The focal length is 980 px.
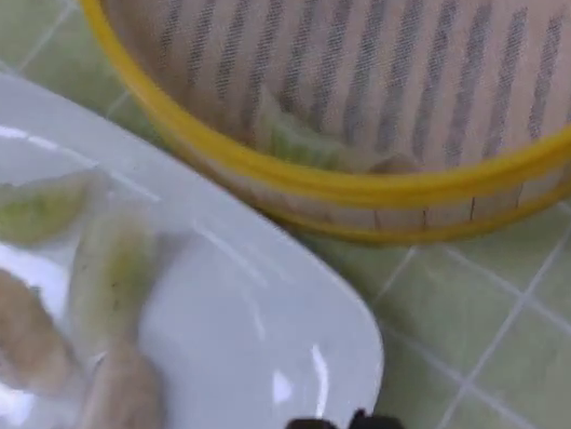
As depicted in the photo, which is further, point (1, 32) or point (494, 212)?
point (1, 32)

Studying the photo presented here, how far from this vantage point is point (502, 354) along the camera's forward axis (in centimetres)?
37.9

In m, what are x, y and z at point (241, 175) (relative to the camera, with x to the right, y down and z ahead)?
(-0.016, -0.014, 0.354)

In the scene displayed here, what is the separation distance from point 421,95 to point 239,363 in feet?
0.417

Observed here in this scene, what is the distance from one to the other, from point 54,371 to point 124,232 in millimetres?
61

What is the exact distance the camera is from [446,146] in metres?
0.368

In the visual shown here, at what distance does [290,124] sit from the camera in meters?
0.375

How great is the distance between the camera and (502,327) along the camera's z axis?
1.251 ft

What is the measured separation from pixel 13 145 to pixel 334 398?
6.77 inches

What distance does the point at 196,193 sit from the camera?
39.7cm

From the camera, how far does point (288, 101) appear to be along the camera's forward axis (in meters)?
0.388

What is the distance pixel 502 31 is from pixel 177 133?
13.3cm

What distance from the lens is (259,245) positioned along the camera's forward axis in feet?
1.272

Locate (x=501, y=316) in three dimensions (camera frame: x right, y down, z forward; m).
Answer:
(0.085, 0.040, 0.382)

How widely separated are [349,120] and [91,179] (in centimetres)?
11.0

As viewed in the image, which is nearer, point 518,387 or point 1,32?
point 518,387

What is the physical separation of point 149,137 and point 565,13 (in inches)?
7.01

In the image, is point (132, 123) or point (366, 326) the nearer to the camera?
point (366, 326)

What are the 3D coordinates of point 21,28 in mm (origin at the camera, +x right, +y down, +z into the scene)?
(-121, -85, 456)

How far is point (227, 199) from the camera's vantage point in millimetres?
393

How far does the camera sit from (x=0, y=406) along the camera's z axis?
0.394 metres
